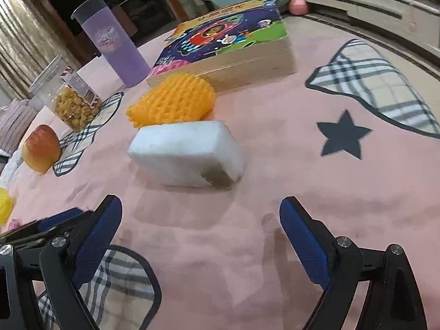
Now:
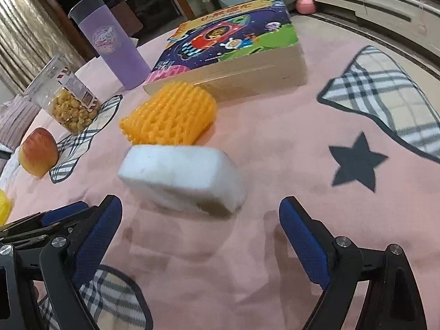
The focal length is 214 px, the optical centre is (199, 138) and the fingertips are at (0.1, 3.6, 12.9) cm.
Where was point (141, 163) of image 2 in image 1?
[150, 140]
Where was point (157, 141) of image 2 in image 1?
[163, 122]
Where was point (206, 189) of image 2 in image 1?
[211, 155]
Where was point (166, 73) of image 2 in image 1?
[167, 67]
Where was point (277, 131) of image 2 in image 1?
[270, 112]
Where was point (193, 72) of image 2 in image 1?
[193, 64]
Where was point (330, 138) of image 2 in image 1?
[318, 116]
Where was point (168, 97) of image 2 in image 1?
[172, 85]
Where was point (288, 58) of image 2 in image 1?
[278, 49]
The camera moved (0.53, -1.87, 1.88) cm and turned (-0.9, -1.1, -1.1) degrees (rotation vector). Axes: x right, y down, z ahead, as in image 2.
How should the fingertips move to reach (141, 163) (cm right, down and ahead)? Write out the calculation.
In image 1: (150, 140)
Lens distortion: small
Corrected for the turn = (150, 140) rotated by (0.9, 1.1, 1.1) degrees = (154, 136)
Shift in y = 136 − 163 = -27 px
Pixels from centre = 136 − 138 = -2 px
Depth = (focal length × move down − pixels from centre × move ahead) / shift = (214 × (-1.87) − (-2) × 1.88) / (-27) = (-400.18 − (-3.76)) / (-27) = -396.42 / (-27) = 14.7 cm
Right of the camera = (x − centre x) × depth / focal length = (141 − 199) × 14.7 / 214 = -4.0 cm
Down from the camera = (y − centre y) × depth / focal length = (163 − 138) × 14.7 / 214 = 1.7 cm
From the fingertips = (right, down, depth) − fingertips = (-4.0, 1.7, 14.7) − (0.1, 3.6, 12.9) = (-4.1, -1.9, 1.8) cm
Would closing now pinch that exact spot? no
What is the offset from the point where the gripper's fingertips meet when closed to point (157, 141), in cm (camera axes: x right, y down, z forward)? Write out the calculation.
In image 1: (163, 122)
Lens distortion: small
Corrected for the turn = (163, 122) rotated by (0.9, 1.1, 1.1) degrees = (168, 118)
Shift in y = 118 − 141 = -23 px
Pixels from centre = 118 − 138 = -20 px
Depth = (focal length × move down − pixels from centre × move ahead) / shift = (214 × (-1.87) − (-20) × 1.88) / (-23) = (-400.18 − (-37.6)) / (-23) = -362.58 / (-23) = 15.8 cm
Right of the camera = (x − centre x) × depth / focal length = (157 − 199) × 15.8 / 214 = -3.1 cm
Down from the camera = (y − centre y) × depth / focal length = (141 − 138) × 15.8 / 214 = 0.2 cm
From the fingertips = (right, down, depth) − fingertips = (-3.1, 0.2, 15.8) − (0.1, 3.6, 12.9) = (-3.2, -3.4, 2.9) cm
Would closing now pinch that exact spot? no
